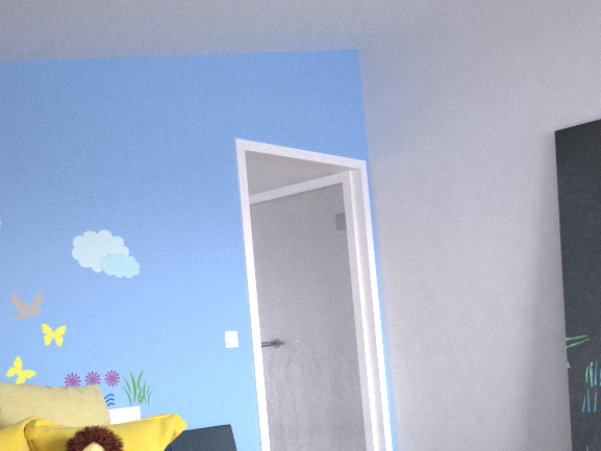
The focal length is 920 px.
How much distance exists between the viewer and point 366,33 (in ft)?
17.4

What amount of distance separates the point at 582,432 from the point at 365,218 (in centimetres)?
188

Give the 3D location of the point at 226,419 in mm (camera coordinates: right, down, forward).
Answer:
(-365, 954, 4531)

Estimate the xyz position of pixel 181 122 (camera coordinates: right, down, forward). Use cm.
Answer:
(-57, -50, 467)

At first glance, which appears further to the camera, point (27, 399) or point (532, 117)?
point (532, 117)

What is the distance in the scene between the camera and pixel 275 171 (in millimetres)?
6234

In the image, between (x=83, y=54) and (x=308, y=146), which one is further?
(x=308, y=146)

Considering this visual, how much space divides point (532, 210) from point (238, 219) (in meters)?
1.55

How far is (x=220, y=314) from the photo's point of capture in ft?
15.2

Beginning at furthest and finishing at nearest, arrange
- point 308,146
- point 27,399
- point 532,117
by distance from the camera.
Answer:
1. point 308,146
2. point 532,117
3. point 27,399

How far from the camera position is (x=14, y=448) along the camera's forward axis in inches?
121

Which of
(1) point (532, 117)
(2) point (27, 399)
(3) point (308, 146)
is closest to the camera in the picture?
(2) point (27, 399)

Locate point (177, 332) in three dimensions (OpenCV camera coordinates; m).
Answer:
(-0.58, 0.51, 4.42)

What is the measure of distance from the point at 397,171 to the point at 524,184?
34.8 inches

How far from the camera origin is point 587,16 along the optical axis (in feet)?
15.4

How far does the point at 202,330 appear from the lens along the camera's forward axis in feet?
14.9

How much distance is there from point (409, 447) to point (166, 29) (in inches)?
107

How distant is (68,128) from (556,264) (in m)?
2.47

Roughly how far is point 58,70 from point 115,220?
0.69 m

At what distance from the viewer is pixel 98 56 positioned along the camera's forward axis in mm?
4361

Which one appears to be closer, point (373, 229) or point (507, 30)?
point (507, 30)

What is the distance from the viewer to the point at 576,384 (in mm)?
4405

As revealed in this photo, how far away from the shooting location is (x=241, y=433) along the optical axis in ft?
15.0
